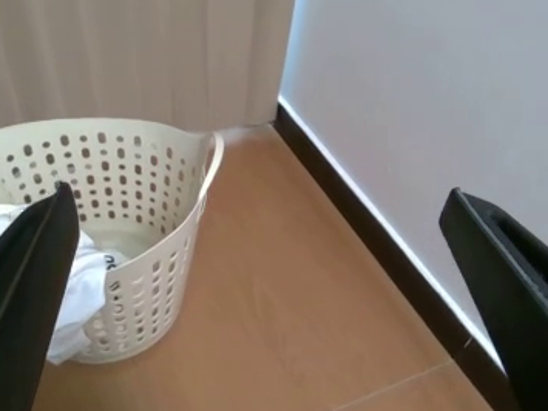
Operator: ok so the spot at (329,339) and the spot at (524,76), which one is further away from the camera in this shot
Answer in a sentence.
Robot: The farther one is the spot at (329,339).
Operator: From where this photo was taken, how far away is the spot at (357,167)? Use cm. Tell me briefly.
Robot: Roughly 119.4 cm.
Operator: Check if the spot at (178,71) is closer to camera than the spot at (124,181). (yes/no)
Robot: No
